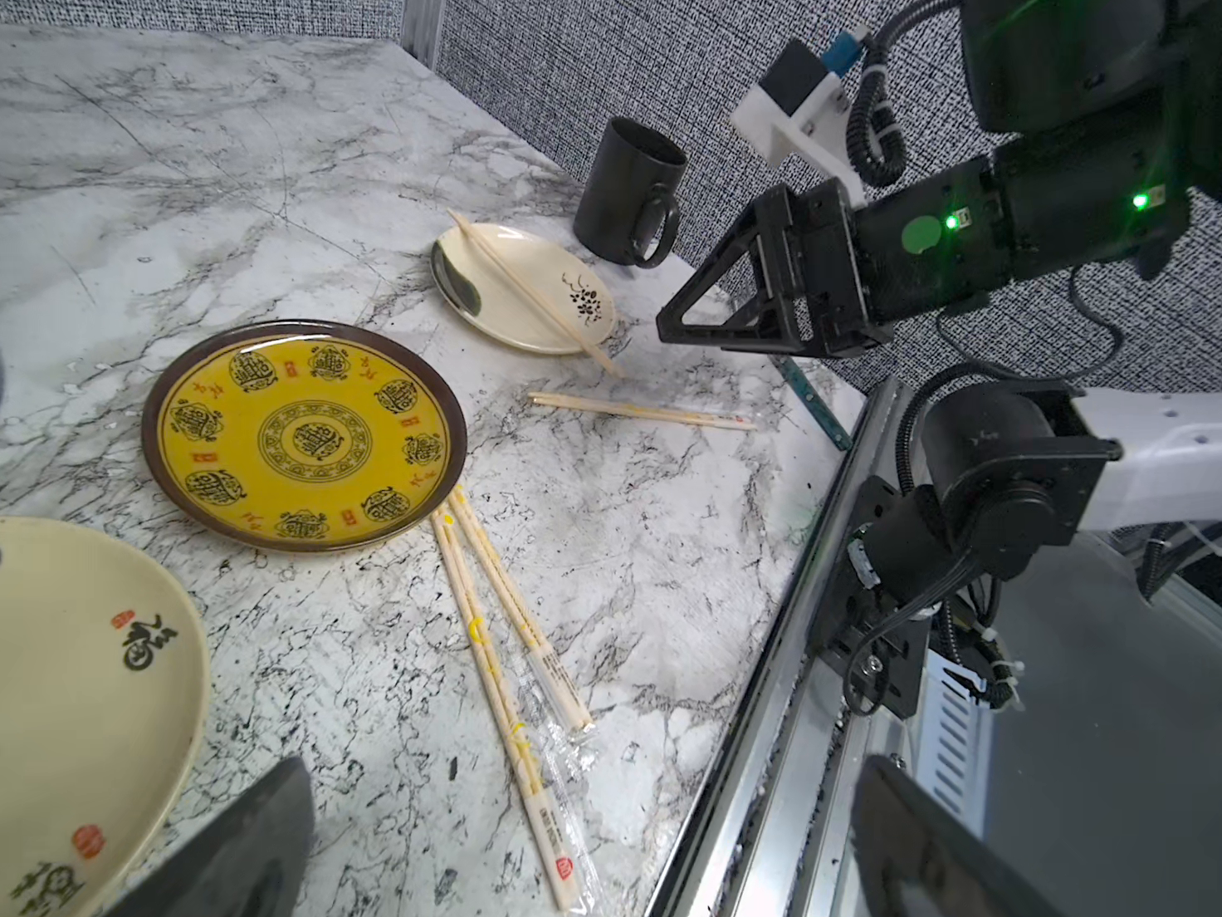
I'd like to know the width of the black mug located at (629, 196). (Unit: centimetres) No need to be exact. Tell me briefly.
Close to 9 cm.
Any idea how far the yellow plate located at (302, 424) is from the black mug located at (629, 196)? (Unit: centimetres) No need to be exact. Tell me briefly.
Roughly 35 cm.
